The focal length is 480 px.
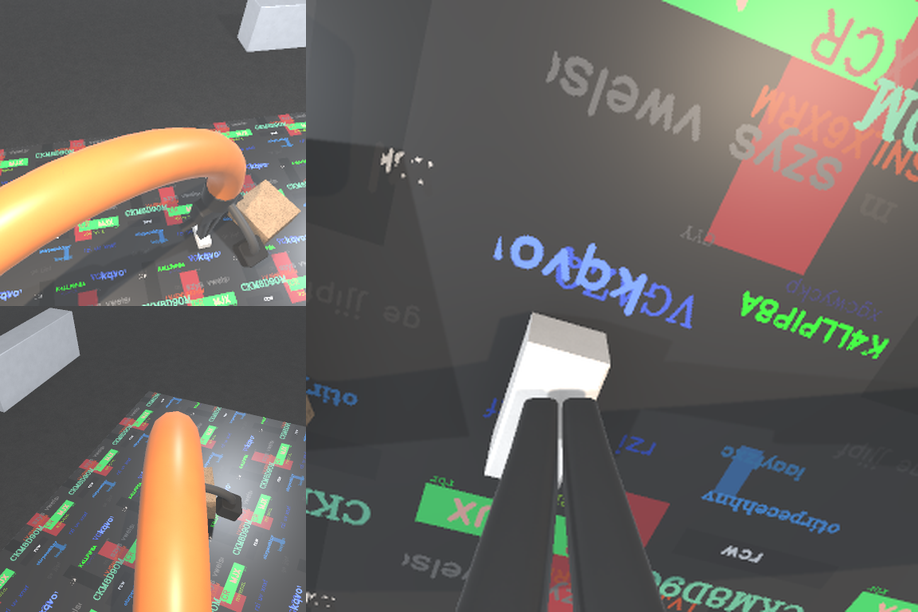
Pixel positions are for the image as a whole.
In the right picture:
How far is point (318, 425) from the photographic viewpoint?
15.9cm

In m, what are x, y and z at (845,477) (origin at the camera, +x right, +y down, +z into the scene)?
(0.087, 0.064, 0.189)

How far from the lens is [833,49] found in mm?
128

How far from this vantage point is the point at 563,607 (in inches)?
8.20

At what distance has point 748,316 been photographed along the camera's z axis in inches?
6.19

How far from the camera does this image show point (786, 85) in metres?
0.130

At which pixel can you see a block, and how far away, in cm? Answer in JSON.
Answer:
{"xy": [549, 373], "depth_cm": 13.4}

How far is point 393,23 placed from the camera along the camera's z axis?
0.114 meters

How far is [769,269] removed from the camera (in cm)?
15.1

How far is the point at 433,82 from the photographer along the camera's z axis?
120mm

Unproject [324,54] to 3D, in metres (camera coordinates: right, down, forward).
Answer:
(-0.074, -0.064, 0.115)

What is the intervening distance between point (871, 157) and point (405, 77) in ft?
0.420
